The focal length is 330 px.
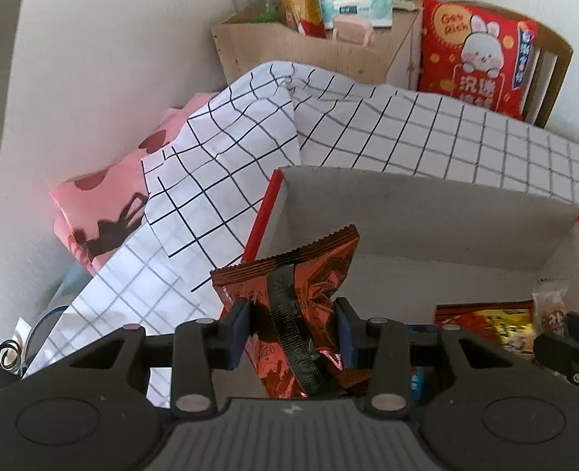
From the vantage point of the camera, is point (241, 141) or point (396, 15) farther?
point (396, 15)

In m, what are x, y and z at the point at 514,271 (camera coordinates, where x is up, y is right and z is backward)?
(-0.039, 0.235, -0.289)

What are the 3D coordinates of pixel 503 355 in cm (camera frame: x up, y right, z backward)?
(-3.1, 5.5, -6.9)

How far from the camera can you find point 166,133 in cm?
50.5

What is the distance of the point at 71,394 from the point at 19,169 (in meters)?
0.45

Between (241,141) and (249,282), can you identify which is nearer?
(249,282)

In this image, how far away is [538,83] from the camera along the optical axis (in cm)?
72.5

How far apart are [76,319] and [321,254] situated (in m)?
0.29

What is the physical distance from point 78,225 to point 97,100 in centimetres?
19.9

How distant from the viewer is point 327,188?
27.7cm

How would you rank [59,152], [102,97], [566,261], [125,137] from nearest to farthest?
[566,261]
[59,152]
[102,97]
[125,137]

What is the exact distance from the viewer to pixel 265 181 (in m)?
0.40

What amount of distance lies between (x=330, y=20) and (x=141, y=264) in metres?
0.56

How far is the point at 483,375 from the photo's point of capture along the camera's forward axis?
0.06 meters

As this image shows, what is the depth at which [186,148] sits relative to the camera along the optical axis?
43.5cm

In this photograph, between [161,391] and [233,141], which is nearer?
[161,391]

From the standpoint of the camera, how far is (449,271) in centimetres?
30.4

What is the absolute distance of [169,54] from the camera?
1.649 ft

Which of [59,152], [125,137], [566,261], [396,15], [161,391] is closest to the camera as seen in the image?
[566,261]

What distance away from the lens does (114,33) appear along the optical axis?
15.40 inches

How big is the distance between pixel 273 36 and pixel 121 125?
30.1 centimetres

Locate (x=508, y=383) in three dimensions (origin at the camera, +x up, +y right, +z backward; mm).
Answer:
(-33, 48, -56)

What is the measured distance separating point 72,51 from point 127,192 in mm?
232
